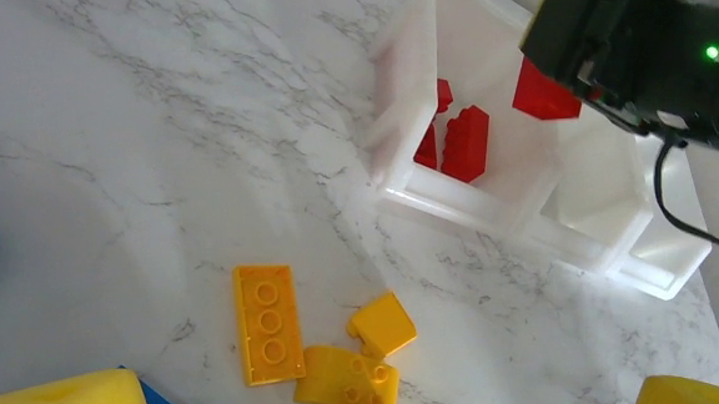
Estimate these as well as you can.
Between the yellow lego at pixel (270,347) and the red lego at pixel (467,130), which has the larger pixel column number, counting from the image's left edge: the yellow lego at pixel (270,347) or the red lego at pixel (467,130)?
the red lego
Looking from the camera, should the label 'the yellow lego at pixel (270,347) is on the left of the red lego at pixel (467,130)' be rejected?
no
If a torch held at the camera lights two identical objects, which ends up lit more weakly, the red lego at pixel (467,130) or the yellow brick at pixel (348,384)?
the red lego
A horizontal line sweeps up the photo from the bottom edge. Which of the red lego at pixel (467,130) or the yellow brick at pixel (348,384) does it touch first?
the yellow brick
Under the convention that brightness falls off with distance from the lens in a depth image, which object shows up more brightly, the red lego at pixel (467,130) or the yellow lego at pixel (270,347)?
the yellow lego
